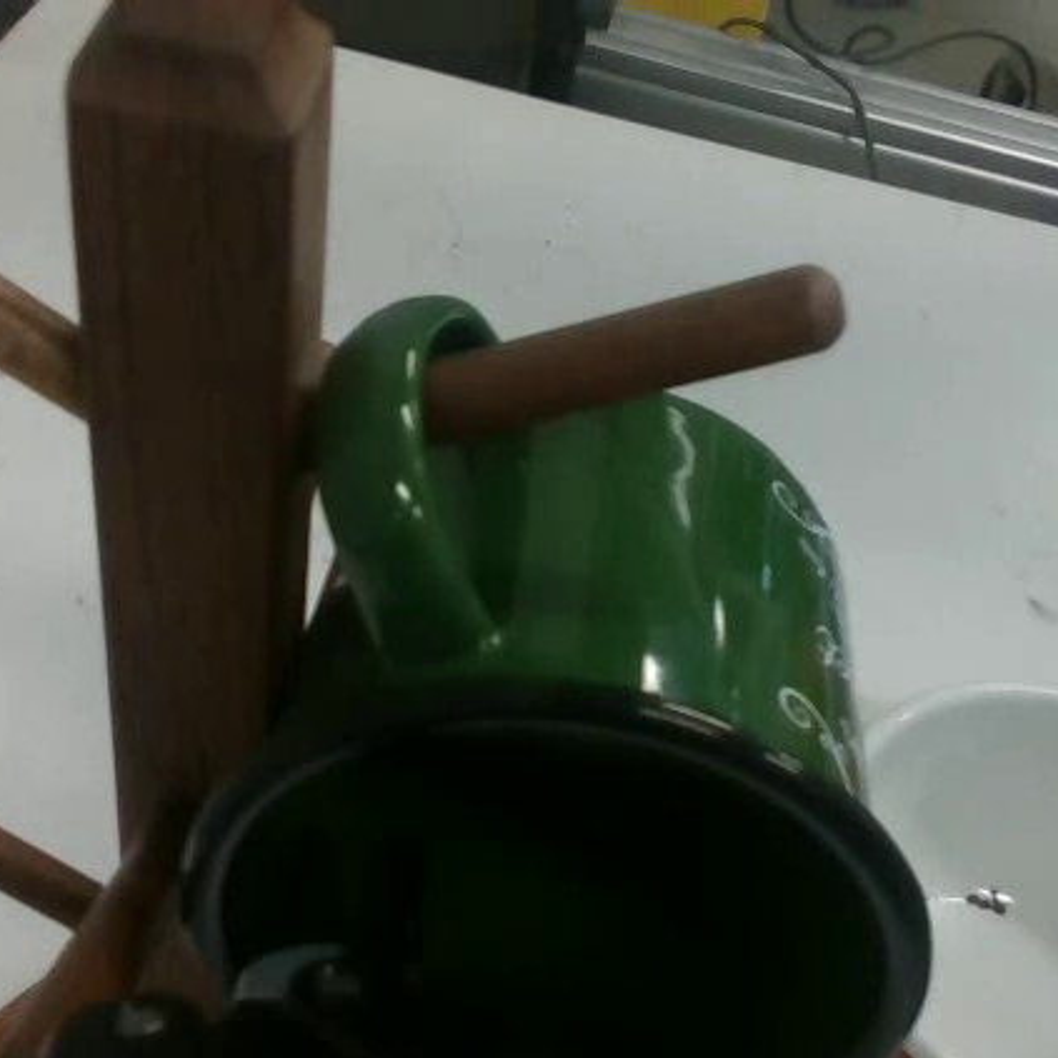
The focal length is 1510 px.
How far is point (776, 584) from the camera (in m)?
0.20
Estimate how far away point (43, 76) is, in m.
0.72
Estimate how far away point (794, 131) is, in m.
0.91
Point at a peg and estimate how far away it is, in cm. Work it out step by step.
Pixel: (639, 351)
Opposite edges: (425, 405), (842, 301)
Apparent span = √((842 − 425)² + (405 − 301)²) = 430 px
Physical span ≈ 4.6 cm
Depth = focal length × physical span ÷ apparent span = 1510 × 4.6 ÷ 430 = 16.2 cm
